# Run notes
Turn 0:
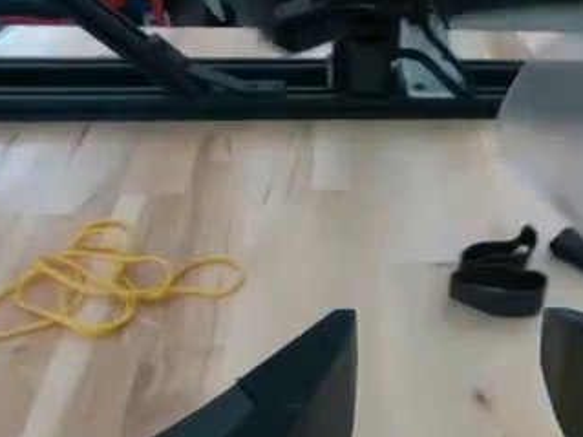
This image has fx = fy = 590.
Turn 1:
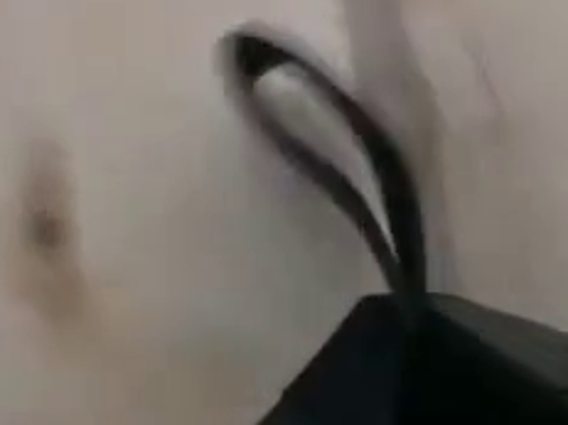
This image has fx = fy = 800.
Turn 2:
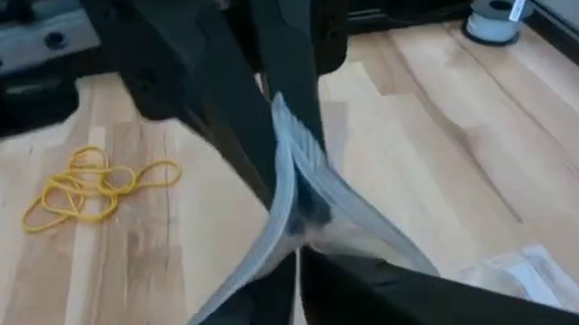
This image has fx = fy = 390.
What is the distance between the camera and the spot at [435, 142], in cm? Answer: Roughly 38.1 cm
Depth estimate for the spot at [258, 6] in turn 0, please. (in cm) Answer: Roughly 18.3 cm
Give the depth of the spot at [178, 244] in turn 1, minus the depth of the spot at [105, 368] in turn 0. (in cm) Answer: -19.6 cm
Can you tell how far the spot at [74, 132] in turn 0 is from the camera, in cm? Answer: Roughly 49.4 cm
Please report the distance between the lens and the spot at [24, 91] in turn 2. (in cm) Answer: Roughly 12.9 cm
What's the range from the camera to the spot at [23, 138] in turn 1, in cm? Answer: Roughly 12.5 cm
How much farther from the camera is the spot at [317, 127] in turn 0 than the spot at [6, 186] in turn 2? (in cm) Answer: 14.8 cm
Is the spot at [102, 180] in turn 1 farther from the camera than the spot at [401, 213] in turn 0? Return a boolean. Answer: False
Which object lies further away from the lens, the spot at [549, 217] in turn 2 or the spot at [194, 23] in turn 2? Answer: The spot at [549, 217] in turn 2
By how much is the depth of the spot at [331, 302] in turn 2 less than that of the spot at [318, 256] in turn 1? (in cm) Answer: 4.2 cm
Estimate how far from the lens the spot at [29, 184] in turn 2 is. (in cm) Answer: Roughly 33.9 cm
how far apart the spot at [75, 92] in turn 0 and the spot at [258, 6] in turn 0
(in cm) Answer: Roughly 35.9 cm
